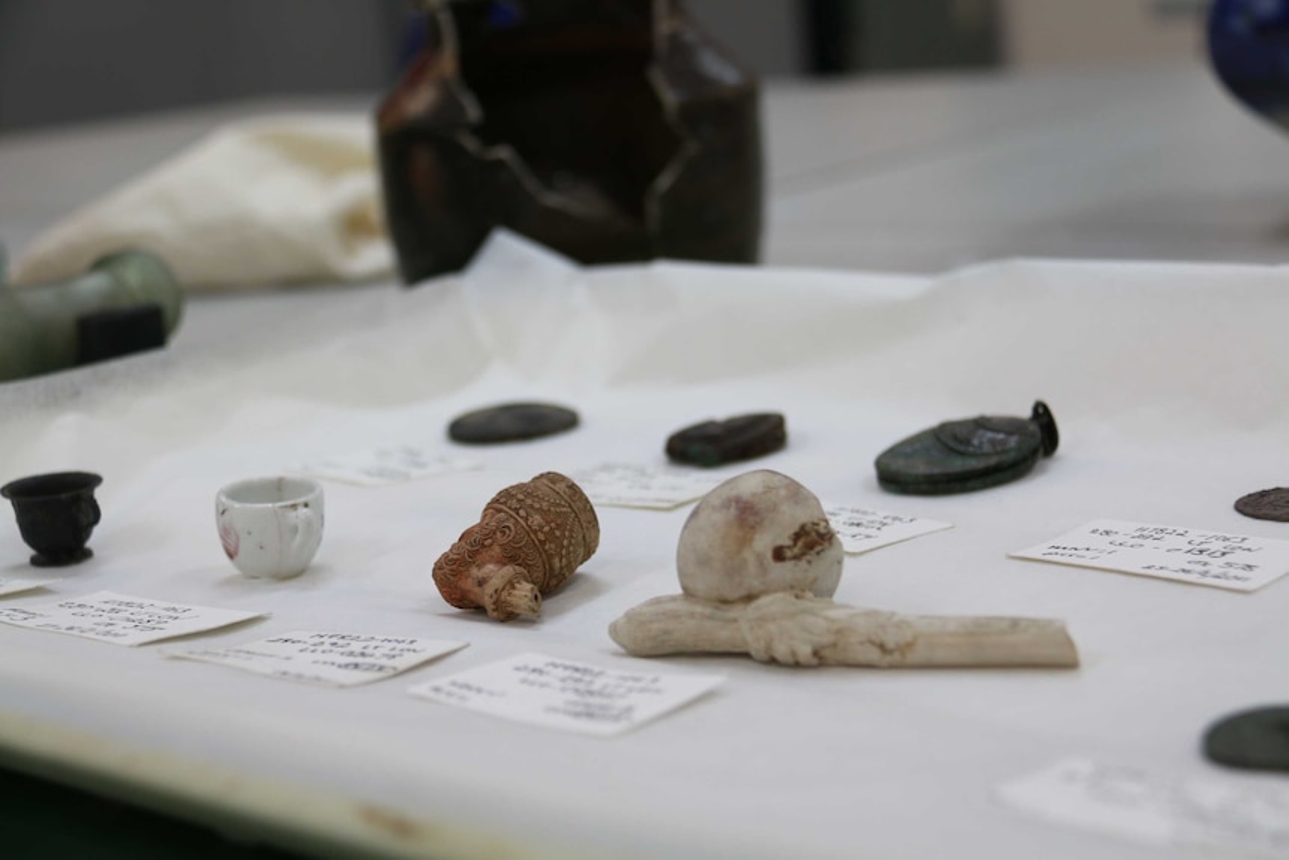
For a 4 cm opening, is the white porcelain teacup narrow enough? Yes.
What is the true length of the handwritten label card seen at <568, 693>, not its size in pixels, in cm? 5.1 cm.
Let me know the depth of the handwritten label card seen at <568, 693>. In cm, please. 45.3 cm.
